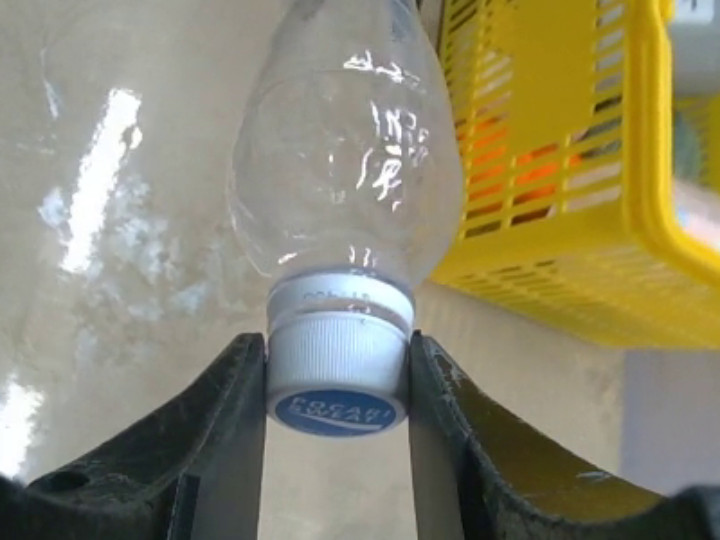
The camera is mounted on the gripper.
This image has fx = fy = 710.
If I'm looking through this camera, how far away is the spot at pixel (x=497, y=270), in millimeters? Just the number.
513
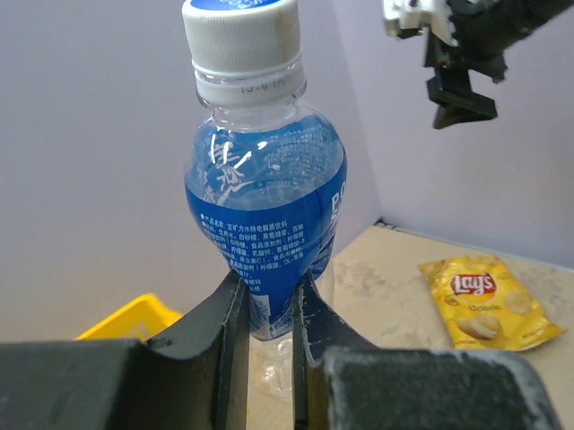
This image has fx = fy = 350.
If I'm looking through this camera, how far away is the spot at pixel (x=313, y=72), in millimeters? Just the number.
783
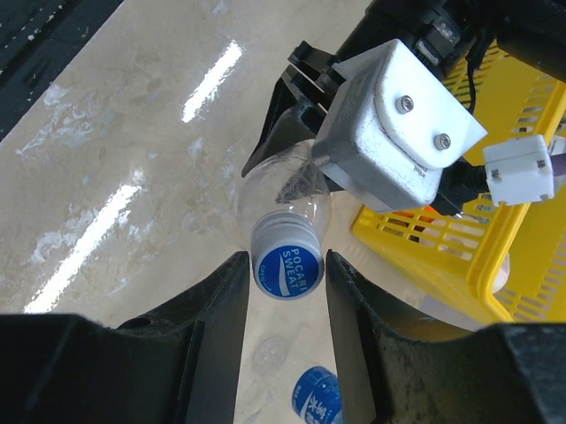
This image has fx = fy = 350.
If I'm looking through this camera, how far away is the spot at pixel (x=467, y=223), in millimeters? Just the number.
399
